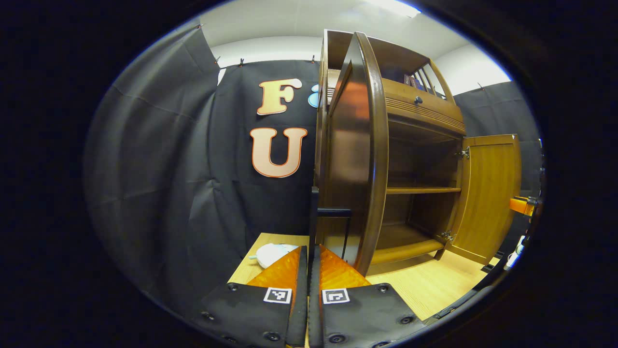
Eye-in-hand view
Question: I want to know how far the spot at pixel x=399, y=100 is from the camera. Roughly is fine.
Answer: 12 in.

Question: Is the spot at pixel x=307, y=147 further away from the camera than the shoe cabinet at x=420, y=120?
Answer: Yep.

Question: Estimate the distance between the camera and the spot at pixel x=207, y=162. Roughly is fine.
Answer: 29 in.

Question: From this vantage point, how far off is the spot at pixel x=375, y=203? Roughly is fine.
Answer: 5 in.

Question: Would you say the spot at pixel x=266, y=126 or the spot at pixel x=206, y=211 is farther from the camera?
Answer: The spot at pixel x=266, y=126.

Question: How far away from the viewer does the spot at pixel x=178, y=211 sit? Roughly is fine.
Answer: 20 in.

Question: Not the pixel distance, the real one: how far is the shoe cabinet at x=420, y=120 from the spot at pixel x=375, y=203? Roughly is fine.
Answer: 15 in.

